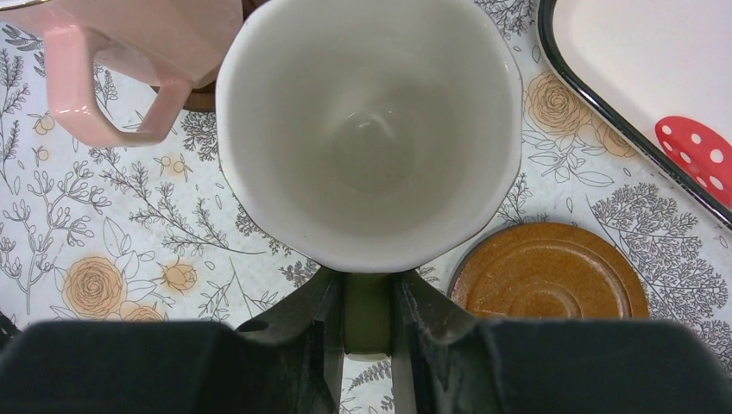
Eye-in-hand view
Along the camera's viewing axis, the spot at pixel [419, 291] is 98 millimetres out.
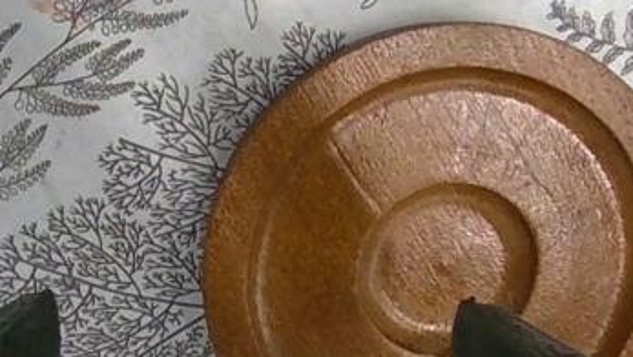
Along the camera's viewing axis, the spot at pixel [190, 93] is 170 millimetres out.
